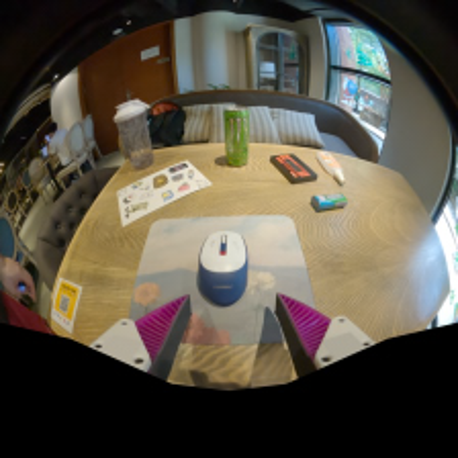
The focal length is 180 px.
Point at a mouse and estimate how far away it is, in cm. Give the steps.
Location: (223, 258)
Opposite edges: (199, 268), (246, 268)
Apparent size = 246 - 199 = 47 px
True size ≈ 5.8 cm
Distance from the camera = focal length × true size / apparent size = 180 × 5.8 / 47 = 22.2 cm
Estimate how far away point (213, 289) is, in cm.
20.6
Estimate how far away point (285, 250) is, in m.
0.271
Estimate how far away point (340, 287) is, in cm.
22.1
